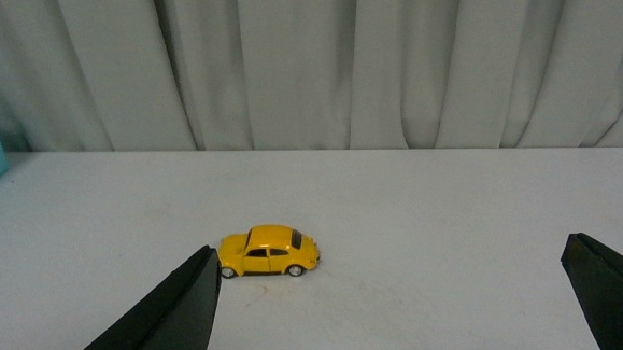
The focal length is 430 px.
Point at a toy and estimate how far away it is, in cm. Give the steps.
Pixel: (272, 249)
Edges: (268, 225), (270, 272)
Size in pixels = sqrt((270 - 268)^2 + (272 - 225)^2) = 47 px
Physical size: about 4.6 cm
Depth = focal length * physical size / size in pixels = 430 * 4.6 / 47 = 42.1 cm
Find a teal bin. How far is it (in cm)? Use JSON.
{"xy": [0, 161], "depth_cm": 59.6}
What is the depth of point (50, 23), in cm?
52.2
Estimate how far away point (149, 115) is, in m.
0.616
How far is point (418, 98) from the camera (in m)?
0.610
